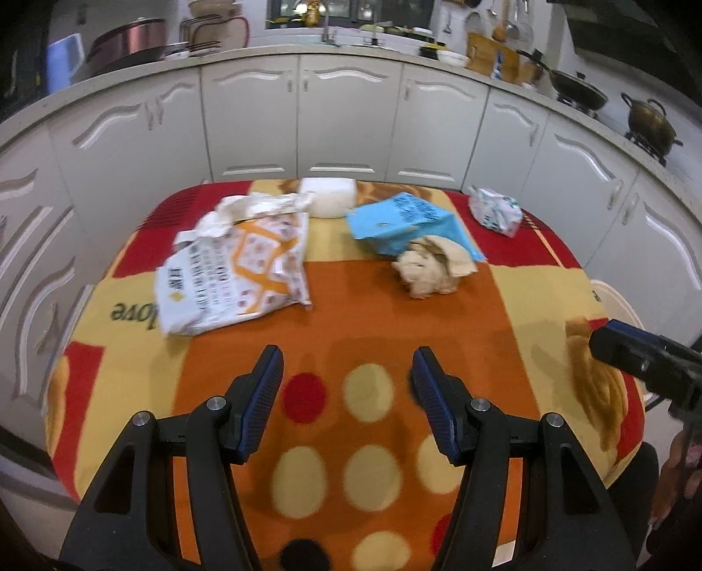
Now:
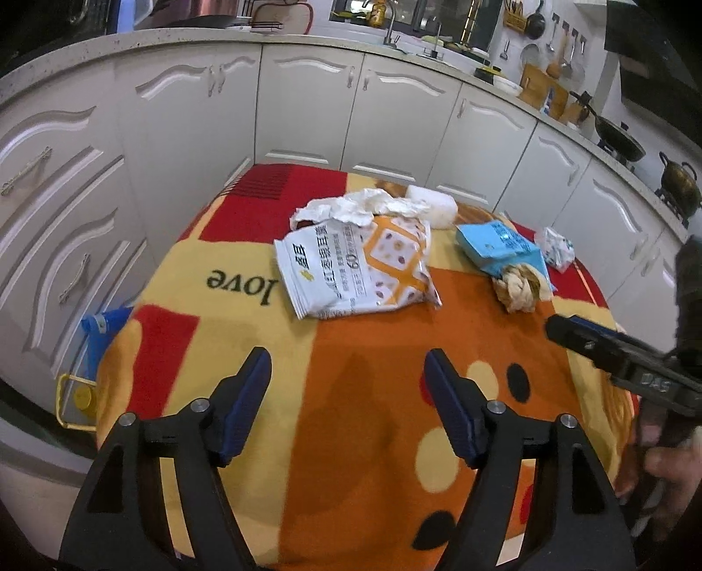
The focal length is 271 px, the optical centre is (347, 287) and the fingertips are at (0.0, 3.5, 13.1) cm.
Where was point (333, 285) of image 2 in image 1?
[202, 301]
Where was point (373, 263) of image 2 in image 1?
[240, 272]
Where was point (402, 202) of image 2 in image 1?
[273, 200]
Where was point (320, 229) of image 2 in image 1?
[194, 248]
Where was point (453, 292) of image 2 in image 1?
[344, 285]
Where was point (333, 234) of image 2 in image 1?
[204, 250]
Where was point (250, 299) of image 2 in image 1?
[140, 326]
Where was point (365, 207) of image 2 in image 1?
[232, 215]
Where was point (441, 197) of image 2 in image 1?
[336, 182]
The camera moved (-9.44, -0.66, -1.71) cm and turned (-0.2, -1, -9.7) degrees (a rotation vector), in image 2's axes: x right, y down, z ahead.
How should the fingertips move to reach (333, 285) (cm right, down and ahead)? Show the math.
In image 1: (202, 301)
Lens distortion: too large to triangulate
Estimated depth: about 20.2 cm
Right of the camera = (x - centre x) * depth / focal length = (333 - 347) * 20.2 / 271 = -1.0 cm
Down from the camera = (y - centre y) * depth / focal length = (285 - 287) * 20.2 / 271 = -0.1 cm
Offset = (right, down, depth) - fingertips = (-1.0, -0.1, 20.2) - (0.0, 3.5, 13.1) = (-1.0, -3.6, 7.1) cm
Would closing now pinch that exact spot? no
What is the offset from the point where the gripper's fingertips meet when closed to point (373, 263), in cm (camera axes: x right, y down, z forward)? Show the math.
In image 1: (240, 272)
Lens distortion: small
With the camera's turn undone = (240, 272) rotated by (0.2, 1, 9.7) degrees = (249, 254)
Disparity in x = 249 - 373 = -124 px
Pixels from centre = 249 - 347 = -98 px
Depth = (focal length * move right - pixels from centre * move ahead) / disparity = (271 * (-9.44) - (-98) * (-1.71)) / (-124) = (-2558.24 - 167.58) / (-124) = -2725.82 / (-124) = 22.0 cm
Right of the camera = (x - centre x) * depth / focal length = (373 - 347) * 22.0 / 271 = 2.1 cm
Down from the camera = (y - centre y) * depth / focal length = (263 - 287) * 22.0 / 271 = -1.9 cm
Offset = (right, down, depth) - fingertips = (2.1, -1.9, 22.0) - (0.0, 3.5, 13.1) = (2.1, -5.4, 8.9) cm
Would closing now pinch that exact spot? no
